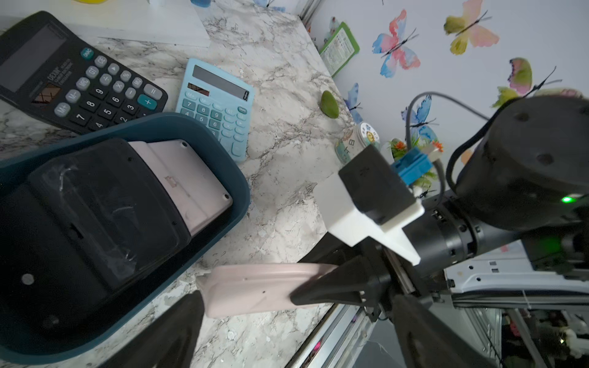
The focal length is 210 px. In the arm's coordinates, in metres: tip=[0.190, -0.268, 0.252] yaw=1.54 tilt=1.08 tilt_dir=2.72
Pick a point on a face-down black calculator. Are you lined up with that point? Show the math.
Face-down black calculator: at (95, 206)
Where the gripper would land if it went straight down: (232, 304)
Error right in the picture ≈ -0.107 m
Error up in the picture ≈ 0.069 m
Picture right, in the arm's axes = (cos(yaw), sin(yaw)) = (cos(1.54), sin(1.54)) = (0.031, 1.000)
Picture up, in the arm's axes = (-sin(yaw), cos(yaw)) = (-1.000, 0.031)
Move = error right × picture right + error up × picture up = -0.107 × (0.031, 1.000) + 0.069 × (-1.000, 0.031) = (-0.072, -0.105) m
New position = tip + move = (0.190, -0.268) + (-0.072, -0.105) = (0.118, -0.373) m
Length of the move = √((-0.072)² + (-0.105)²) = 0.127 m
Lined up (within 0.02 m)? 0.127 ≥ 0.02, so no
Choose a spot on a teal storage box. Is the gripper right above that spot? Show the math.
Teal storage box: at (236, 178)
Where the gripper would land if it went straight down: (232, 304)
Error right in the picture ≈ 0.015 m
Error up in the picture ≈ 0.150 m
Picture right, in the arm's axes = (cos(yaw), sin(yaw)) = (cos(1.54), sin(1.54)) = (0.031, 1.000)
Picture up, in the arm's axes = (-sin(yaw), cos(yaw)) = (-1.000, 0.031)
Move = error right × picture right + error up × picture up = 0.015 × (0.031, 1.000) + 0.150 × (-1.000, 0.031) = (-0.150, 0.020) m
New position = tip + move = (0.190, -0.268) + (-0.150, 0.020) = (0.040, -0.248) m
Length of the move = √((-0.150)² + 0.020²) = 0.151 m
Lined up (within 0.02 m)? 0.151 ≥ 0.02, so no
